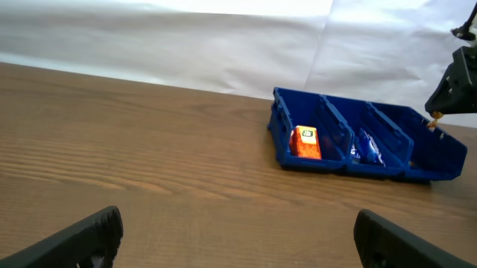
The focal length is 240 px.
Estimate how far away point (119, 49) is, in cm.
56.3
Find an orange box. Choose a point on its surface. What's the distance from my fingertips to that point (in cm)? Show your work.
Where the fingertips would meet: pixel (233, 223), depth ≈ 9.6 cm
Orange box: pixel (303, 140), depth ≈ 39.1 cm
Ahead = object depth − fingertip depth = 39.1 − 9.6 = 29.5 cm
Right of the fingertips ≈ 11.4 cm
Down from the fingertips ≈ -2.7 cm
Straight-line distance = √(ahead² + right² + down²) = √(29.5² + 11.4² + (-2.7)²) = 31.7 cm
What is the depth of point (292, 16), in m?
0.509
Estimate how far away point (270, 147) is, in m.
0.444
